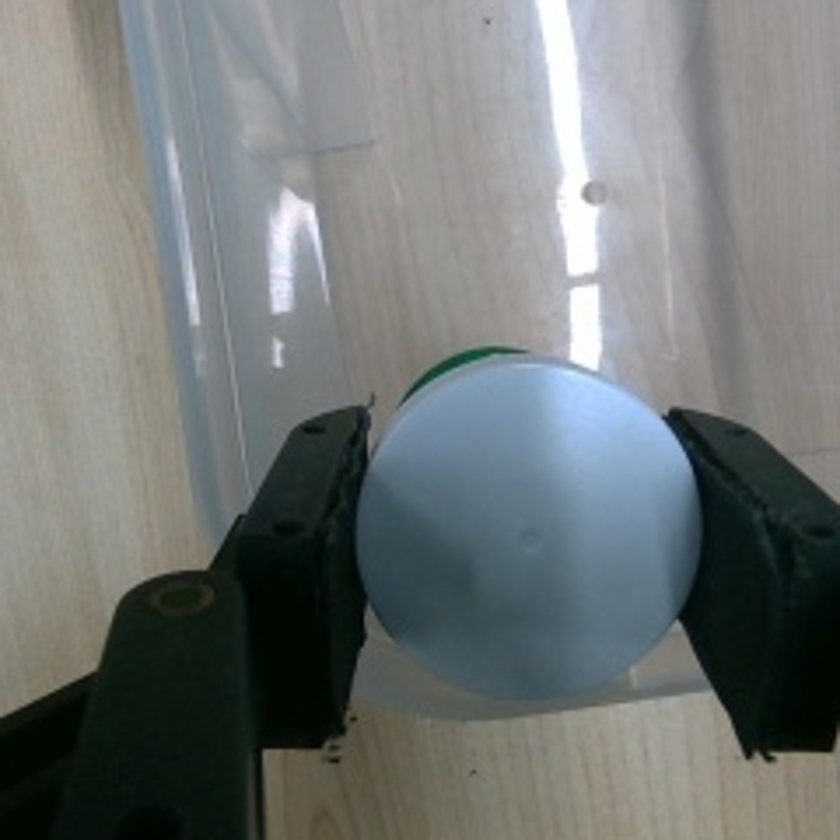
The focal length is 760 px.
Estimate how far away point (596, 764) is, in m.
0.204
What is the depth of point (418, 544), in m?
0.087
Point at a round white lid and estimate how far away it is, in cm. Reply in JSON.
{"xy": [530, 491], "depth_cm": 8.6}
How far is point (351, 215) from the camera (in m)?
0.187
